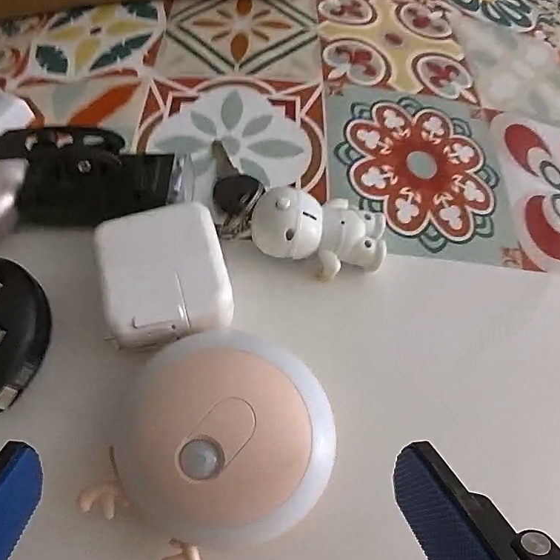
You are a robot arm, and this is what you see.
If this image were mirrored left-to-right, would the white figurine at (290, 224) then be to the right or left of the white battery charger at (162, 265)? left
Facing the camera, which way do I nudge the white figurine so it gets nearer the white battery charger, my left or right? right
